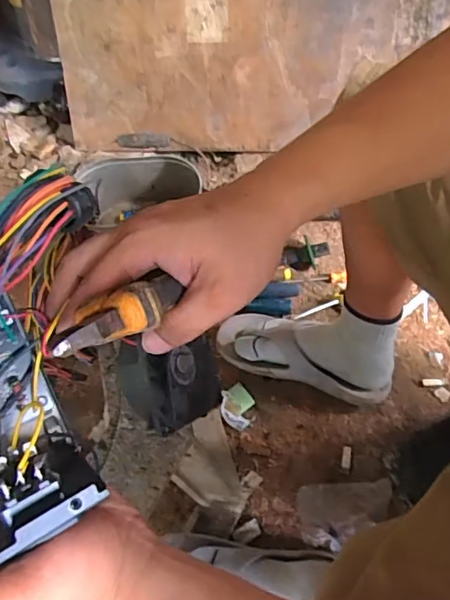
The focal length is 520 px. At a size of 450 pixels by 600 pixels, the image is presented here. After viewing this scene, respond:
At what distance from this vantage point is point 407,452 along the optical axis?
0.703m

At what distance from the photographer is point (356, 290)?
68.2 centimetres

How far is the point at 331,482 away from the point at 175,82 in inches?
30.58

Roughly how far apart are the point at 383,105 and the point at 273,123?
801 millimetres

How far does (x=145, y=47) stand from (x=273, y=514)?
0.845 meters

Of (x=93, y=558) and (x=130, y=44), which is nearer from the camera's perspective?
(x=93, y=558)

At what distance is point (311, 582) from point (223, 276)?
52.1cm

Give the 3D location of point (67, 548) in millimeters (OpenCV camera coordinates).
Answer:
(-65, 100, 216)

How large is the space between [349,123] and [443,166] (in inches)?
2.90

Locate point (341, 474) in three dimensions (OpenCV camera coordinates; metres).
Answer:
(0.166, 0.248, 0.783)

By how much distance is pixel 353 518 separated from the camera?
2.444 ft

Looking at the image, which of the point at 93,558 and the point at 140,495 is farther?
the point at 140,495

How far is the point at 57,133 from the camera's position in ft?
3.784

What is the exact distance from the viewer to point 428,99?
28.1 cm

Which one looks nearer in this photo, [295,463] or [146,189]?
[295,463]

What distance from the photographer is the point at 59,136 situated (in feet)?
3.762

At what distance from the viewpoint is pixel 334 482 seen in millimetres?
776

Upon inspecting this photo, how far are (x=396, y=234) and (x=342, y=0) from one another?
1.976 feet

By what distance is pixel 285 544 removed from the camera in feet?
2.450

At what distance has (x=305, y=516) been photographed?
76.1cm

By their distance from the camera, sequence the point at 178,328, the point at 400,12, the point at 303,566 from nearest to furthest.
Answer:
the point at 178,328 → the point at 303,566 → the point at 400,12

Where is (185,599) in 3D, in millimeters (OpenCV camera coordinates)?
(-18, 128, 235)

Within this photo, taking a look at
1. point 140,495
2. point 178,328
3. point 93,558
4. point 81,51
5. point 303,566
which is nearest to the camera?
point 93,558
